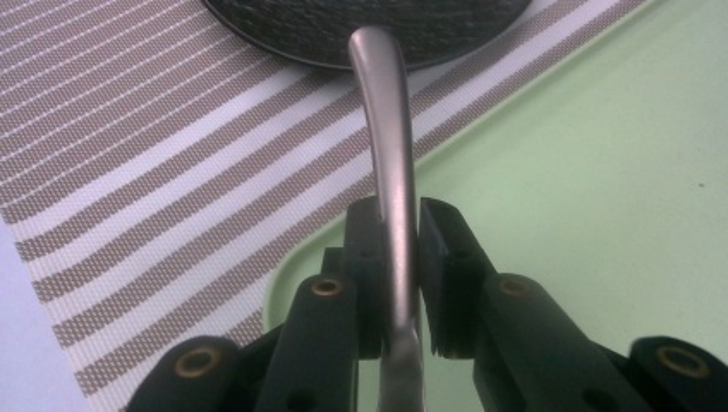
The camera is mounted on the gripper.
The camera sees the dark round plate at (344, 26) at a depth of 0.200 m.
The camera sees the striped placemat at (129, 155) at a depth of 0.188 m.
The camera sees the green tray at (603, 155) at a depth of 0.190 m.
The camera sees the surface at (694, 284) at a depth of 0.172 m.
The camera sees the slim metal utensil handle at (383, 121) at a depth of 0.101 m.
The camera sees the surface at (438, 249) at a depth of 0.081 m.
